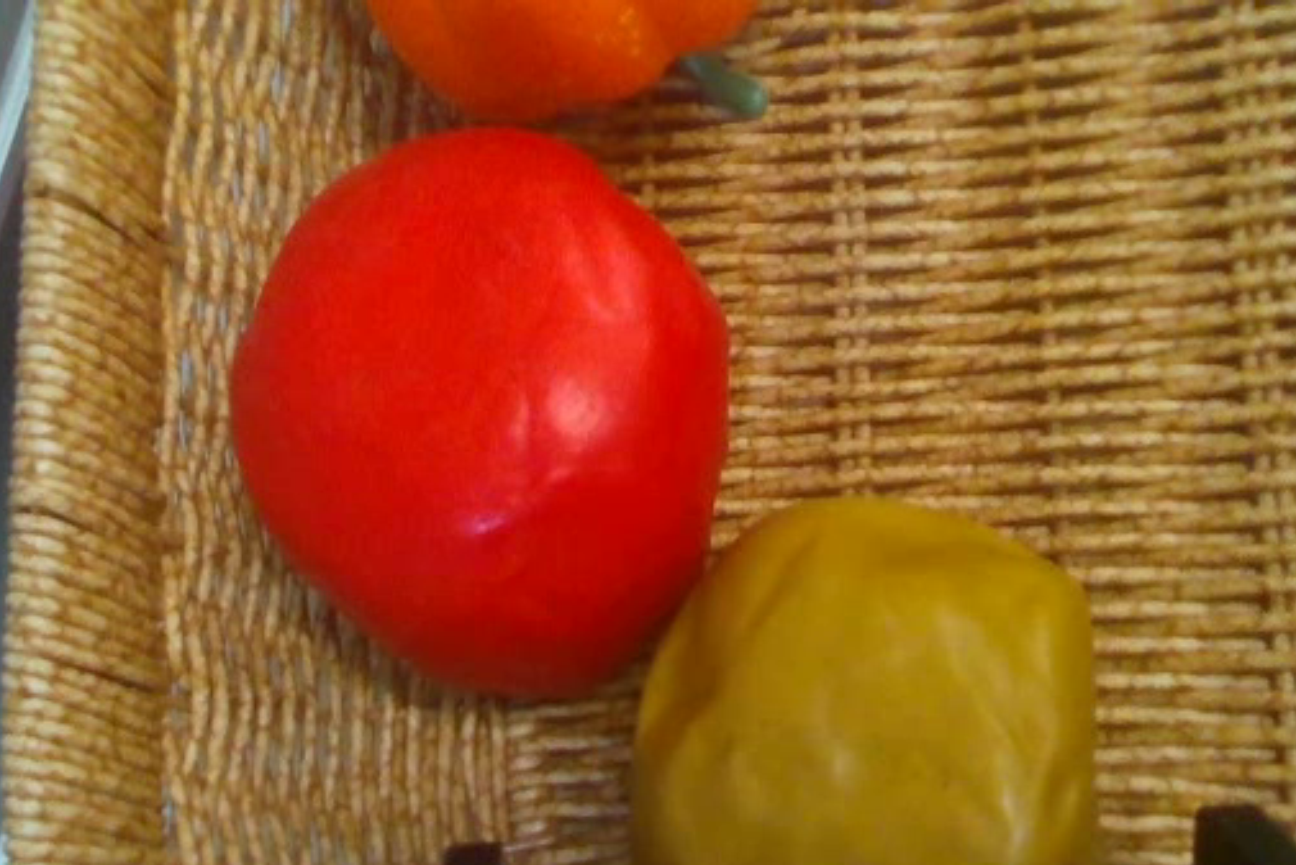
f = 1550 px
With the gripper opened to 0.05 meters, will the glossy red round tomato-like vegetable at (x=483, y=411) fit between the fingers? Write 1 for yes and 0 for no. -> 0
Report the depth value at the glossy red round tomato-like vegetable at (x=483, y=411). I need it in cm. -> 19.8 centimeters or so.
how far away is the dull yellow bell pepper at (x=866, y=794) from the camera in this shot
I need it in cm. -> Around 18.3 centimeters.
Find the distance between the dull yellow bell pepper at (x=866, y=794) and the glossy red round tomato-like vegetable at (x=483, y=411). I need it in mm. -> Roughly 67 millimeters in a straight line.
